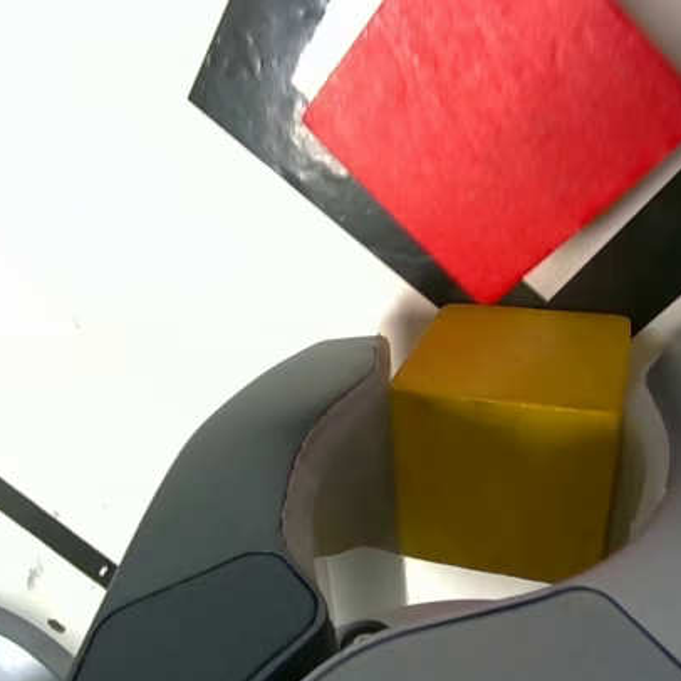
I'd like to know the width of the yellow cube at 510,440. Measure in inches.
Close to 1.5in.
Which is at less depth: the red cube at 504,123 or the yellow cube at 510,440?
The red cube is nearer.
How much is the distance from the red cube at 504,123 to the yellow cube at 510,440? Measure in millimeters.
I'd say 48mm.
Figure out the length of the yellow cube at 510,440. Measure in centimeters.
5.4cm or so.
